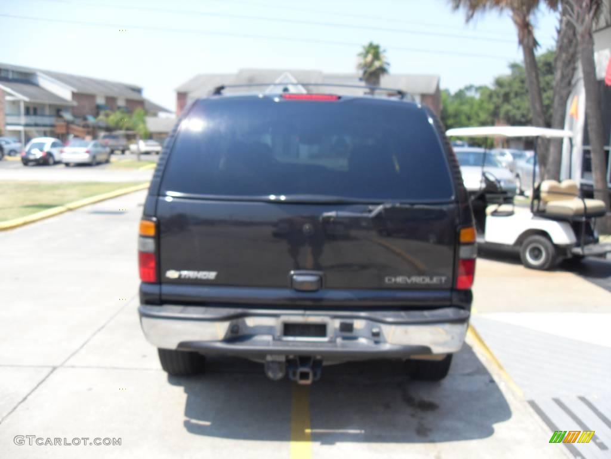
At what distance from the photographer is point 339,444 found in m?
4.08

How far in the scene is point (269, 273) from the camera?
3.93 meters

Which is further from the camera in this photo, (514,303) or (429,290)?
(514,303)

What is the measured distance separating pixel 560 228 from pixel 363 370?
4715 mm

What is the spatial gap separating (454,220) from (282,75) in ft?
182

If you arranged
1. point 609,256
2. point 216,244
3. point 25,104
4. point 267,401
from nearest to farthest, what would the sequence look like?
point 216,244, point 267,401, point 609,256, point 25,104

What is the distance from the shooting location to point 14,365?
5.16 m

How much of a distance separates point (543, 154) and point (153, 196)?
1348 cm

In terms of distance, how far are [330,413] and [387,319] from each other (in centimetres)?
103

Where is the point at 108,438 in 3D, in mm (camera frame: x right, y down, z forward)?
(-1197, 1270, 4062)

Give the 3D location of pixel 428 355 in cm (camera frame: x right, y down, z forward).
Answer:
(75, 77, 407)

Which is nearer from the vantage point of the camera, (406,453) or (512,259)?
(406,453)

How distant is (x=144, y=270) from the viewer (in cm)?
399

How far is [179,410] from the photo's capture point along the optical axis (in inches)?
178

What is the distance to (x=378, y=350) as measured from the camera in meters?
3.86

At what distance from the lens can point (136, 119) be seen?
41.0 metres

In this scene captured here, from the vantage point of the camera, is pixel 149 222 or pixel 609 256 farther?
pixel 609 256

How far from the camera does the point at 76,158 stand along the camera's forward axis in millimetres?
33562

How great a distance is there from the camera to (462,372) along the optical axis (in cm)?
536

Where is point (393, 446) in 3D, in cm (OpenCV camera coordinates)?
(54, 132, 407)

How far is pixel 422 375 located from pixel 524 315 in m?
2.34

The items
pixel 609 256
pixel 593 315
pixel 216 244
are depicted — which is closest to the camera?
pixel 216 244

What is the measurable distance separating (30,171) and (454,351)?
2746 centimetres
